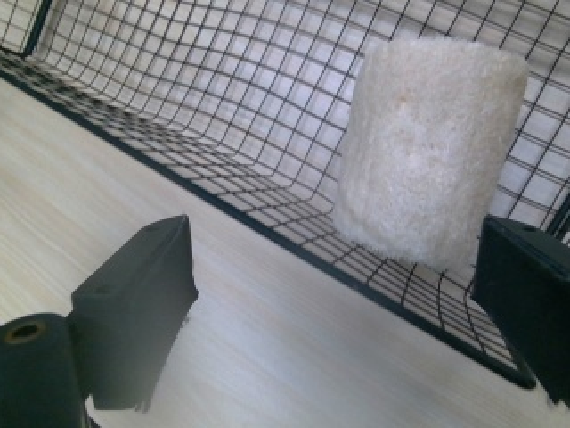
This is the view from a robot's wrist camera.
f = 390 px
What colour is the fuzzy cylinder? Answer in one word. Cream
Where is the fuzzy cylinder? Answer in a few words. In the wire mesh basket
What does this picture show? A fuzzy cream-coloured cylinder lies in a black wire mesh basket on a pale wood-grain surface, with dark gripper jaws at the edges.
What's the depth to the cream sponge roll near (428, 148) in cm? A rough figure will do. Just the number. 13
